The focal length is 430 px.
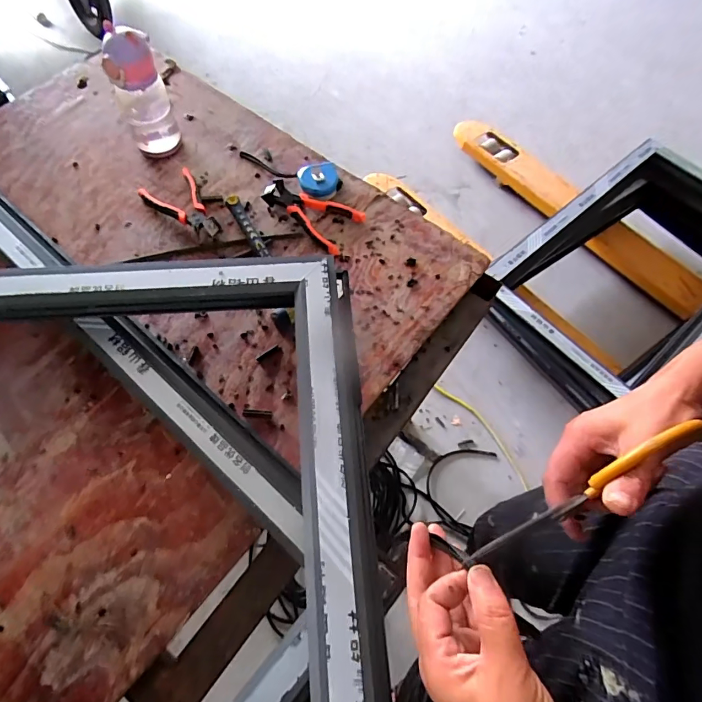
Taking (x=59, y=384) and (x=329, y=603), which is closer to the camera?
(x=329, y=603)

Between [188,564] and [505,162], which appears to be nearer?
[188,564]

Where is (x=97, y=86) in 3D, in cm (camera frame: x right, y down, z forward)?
(-49.7, -51.8, 81.7)

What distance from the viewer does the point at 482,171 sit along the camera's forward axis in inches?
73.99

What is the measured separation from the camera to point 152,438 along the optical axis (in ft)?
1.792

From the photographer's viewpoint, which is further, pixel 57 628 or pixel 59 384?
pixel 59 384

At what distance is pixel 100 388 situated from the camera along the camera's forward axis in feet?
1.997

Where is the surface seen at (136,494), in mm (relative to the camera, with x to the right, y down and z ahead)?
(-266, 178, 518)

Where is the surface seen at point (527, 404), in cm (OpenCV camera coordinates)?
(55.6, 16.9, 141.6)

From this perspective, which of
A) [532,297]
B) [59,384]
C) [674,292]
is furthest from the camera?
[674,292]

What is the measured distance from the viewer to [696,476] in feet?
1.316

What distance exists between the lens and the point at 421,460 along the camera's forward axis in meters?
1.305

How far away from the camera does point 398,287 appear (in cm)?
68.6

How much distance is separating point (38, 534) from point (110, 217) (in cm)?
48.6

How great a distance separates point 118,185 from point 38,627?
65.2 centimetres

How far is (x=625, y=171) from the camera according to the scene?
1474mm

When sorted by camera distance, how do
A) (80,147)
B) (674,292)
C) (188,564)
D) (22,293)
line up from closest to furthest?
(22,293) < (188,564) < (80,147) < (674,292)

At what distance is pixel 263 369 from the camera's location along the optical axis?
1.991 feet

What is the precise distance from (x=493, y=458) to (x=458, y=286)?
818 millimetres

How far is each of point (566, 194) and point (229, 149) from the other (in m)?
1.589

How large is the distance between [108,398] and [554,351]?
3.524 feet

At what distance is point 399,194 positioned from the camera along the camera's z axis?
1.715 metres

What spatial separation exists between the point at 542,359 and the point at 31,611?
1265mm
